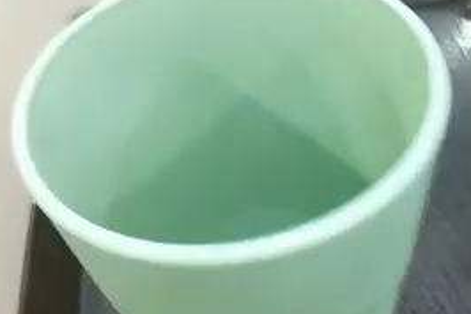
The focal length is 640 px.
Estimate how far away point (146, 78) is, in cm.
16.1
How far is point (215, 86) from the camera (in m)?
0.173
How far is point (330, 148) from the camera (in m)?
0.183
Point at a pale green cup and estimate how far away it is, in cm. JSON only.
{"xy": [229, 133], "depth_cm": 18.4}
